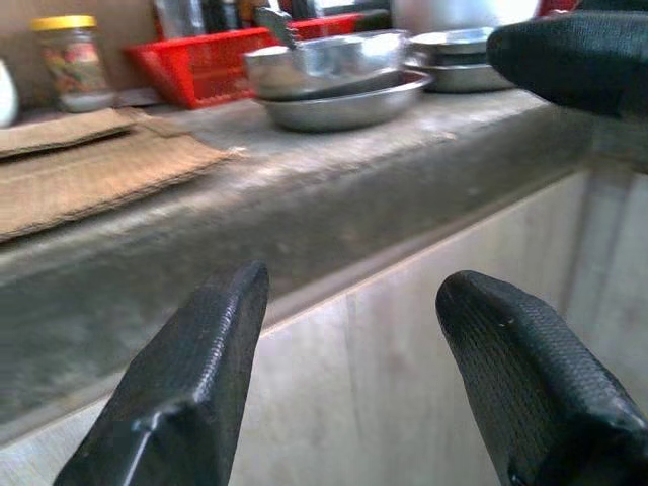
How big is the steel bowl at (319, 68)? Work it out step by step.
Physical size ≈ 13.5 cm
Endpoints: (249, 79), (404, 56)
Size in pixels = √((404 - 249)² + (79 - 56)²) = 157 px
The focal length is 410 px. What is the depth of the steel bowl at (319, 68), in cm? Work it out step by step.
Distance = focal length × physical size / size in pixels = 410 × 13.5 / 157 = 35.3 cm
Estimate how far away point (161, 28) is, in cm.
53.8
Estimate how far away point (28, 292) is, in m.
0.196
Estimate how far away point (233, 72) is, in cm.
55.3
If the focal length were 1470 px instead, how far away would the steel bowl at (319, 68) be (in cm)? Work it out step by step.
Distance = focal length × physical size / size in pixels = 1470 × 13.5 / 157 = 126.4 cm
